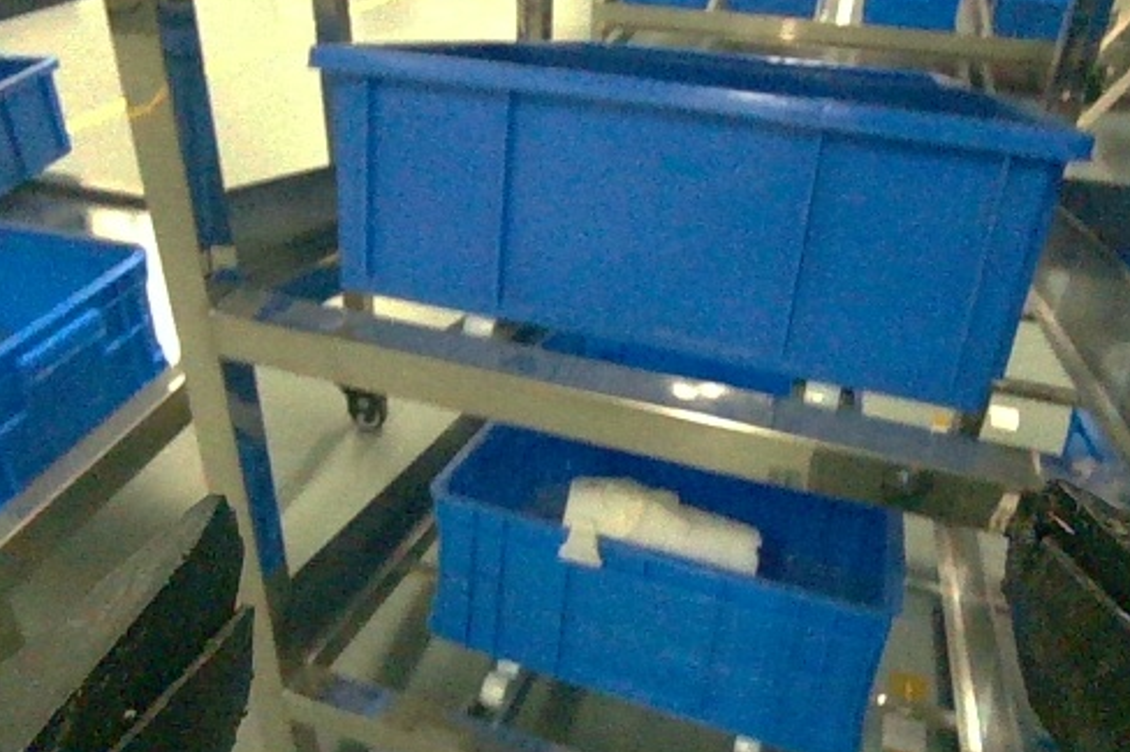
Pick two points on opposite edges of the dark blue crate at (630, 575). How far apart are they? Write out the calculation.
Actual span ≈ 40.0 cm
Edge pixels: (438, 524), (883, 643)
Apparent span = √((883 − 438)² + (643 − 524)²) = 461 px
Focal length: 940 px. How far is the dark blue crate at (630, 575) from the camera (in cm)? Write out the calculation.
Distance from the camera = focal length × actual span ÷ apparent span = 940 × 40.0 ÷ 461 = 81.6 cm
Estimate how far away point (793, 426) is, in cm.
55.4
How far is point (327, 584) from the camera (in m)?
0.965
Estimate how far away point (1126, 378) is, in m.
0.657
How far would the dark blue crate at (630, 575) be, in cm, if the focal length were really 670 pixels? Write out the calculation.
Distance from the camera = focal length × actual span ÷ apparent span = 670 × 40.0 ÷ 461 = 58.1 cm
